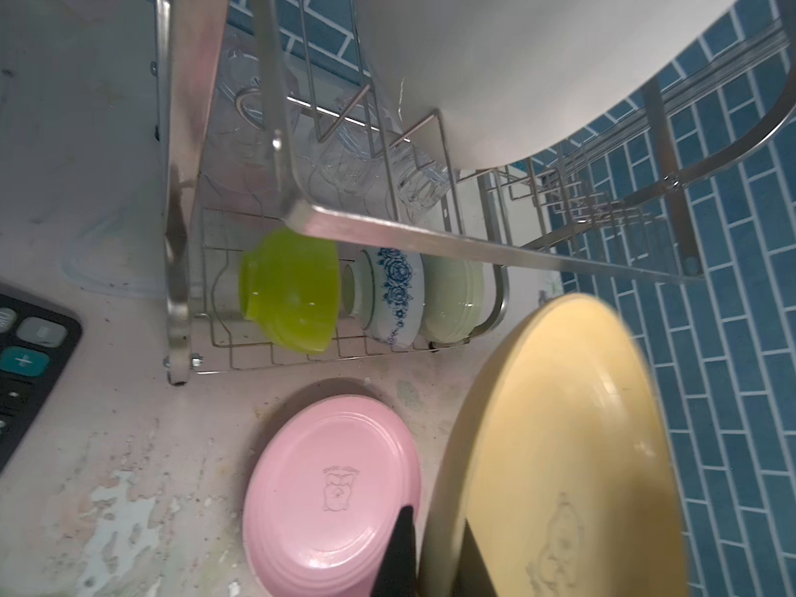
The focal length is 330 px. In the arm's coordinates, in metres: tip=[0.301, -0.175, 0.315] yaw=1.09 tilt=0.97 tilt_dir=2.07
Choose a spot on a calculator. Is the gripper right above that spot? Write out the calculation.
Calculator: pixel (39, 347)
Spot straight below the gripper: (220, 461)
Offset right in the picture ≈ -0.134 m
Offset up in the picture ≈ 0.084 m
Picture right, in the arm's axes = (cos(yaw), sin(yaw)) = (cos(1.09), sin(1.09)) = (0.462, 0.887)
Picture up, in the arm's axes = (-sin(yaw), cos(yaw)) = (-0.887, 0.462)
Move = offset right · picture right + offset up · picture up = -0.134 · (0.462, 0.887) + 0.084 · (-0.887, 0.462) = (-0.136, -0.080) m
New position = tip + move = (0.301, -0.175) + (-0.136, -0.080) = (0.165, -0.255) m
Length of the move = √((-0.136)² + (-0.080)²) = 0.158 m
Lined up (within 0.02 m)? 0.158 ≥ 0.02, so no
